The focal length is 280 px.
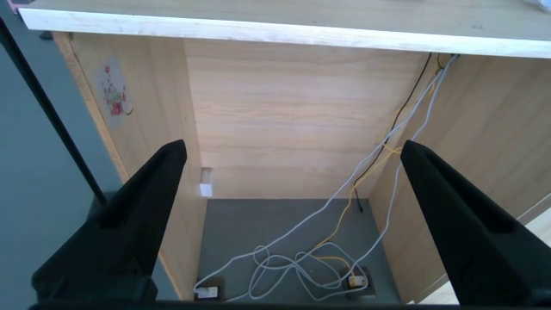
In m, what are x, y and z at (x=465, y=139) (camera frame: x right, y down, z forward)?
(0.513, -0.059, 0.769)

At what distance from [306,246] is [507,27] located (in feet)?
3.29

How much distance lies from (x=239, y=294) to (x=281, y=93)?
726 mm

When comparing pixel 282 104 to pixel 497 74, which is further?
pixel 282 104

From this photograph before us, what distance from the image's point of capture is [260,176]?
1.19 m

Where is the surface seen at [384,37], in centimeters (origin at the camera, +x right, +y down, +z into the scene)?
(10.0, -11.2, 25.9)

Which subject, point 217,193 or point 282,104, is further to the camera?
point 217,193

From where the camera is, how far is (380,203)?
1.22m

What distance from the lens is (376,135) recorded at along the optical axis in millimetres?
1063

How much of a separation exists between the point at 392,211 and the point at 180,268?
80.1cm

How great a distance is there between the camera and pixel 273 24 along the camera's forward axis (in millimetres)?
246

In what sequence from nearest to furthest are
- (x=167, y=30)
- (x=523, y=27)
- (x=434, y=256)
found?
(x=167, y=30) → (x=523, y=27) → (x=434, y=256)

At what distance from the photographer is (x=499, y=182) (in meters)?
0.67

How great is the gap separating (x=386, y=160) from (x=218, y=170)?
2.217 feet

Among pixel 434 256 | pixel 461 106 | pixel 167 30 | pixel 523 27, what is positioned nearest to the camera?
pixel 167 30

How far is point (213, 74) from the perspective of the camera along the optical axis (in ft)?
2.73

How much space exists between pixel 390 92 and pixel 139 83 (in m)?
0.77

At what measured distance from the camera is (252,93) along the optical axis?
89.1cm

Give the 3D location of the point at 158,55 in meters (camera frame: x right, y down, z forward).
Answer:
(-0.224, -0.204, 0.553)

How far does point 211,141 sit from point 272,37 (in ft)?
2.63

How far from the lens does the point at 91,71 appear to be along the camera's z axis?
0.30m

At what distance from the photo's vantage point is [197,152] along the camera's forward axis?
1.01 m

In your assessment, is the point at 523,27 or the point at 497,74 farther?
the point at 497,74
